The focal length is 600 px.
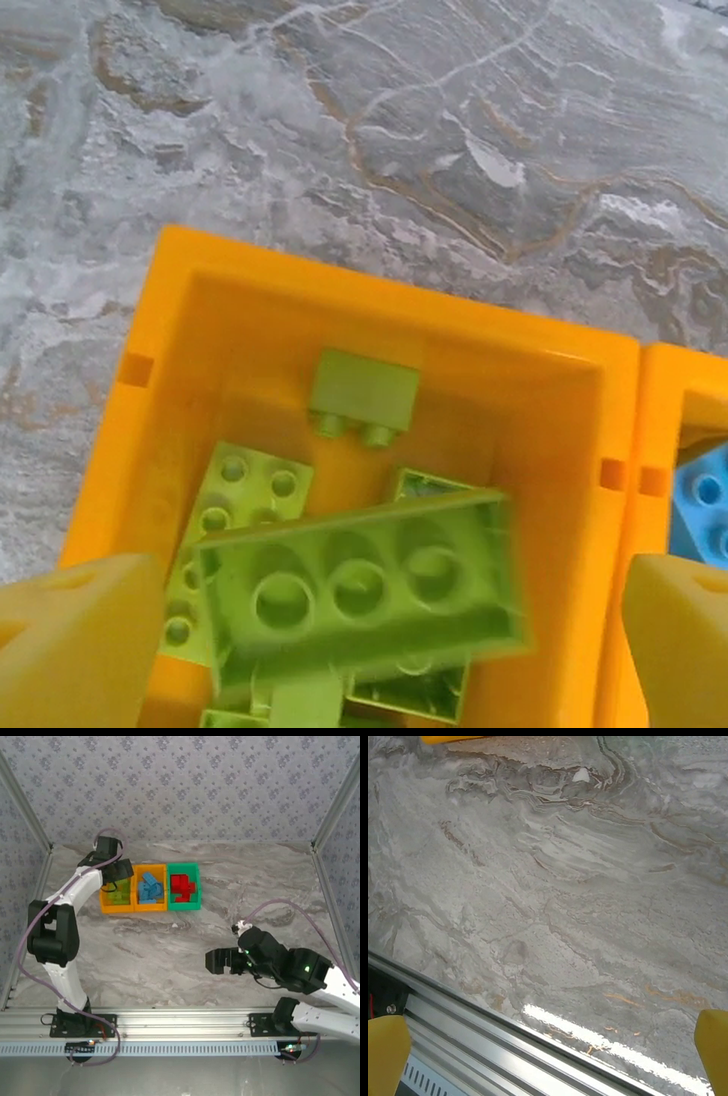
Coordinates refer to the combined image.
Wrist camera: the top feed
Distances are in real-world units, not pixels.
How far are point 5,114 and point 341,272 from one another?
0.17m

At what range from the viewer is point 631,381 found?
14.2 cm

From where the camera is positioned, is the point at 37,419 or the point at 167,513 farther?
the point at 37,419

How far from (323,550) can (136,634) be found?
69mm

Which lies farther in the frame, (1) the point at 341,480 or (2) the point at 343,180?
(2) the point at 343,180

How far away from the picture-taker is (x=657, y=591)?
0.08 m

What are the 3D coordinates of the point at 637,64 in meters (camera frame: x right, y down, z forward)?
(0.120, -0.131, 0.255)

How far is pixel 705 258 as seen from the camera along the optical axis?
9.39 inches

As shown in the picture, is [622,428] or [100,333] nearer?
[622,428]

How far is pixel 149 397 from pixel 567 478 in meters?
0.10

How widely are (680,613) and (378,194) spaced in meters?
0.19

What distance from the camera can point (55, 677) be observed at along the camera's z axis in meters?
0.07

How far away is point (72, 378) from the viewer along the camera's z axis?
8.12 inches

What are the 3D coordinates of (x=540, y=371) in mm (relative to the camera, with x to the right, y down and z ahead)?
(46, 2, 154)

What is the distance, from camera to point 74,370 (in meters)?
0.21

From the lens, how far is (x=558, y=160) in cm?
24.1

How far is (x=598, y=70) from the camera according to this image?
0.826 feet
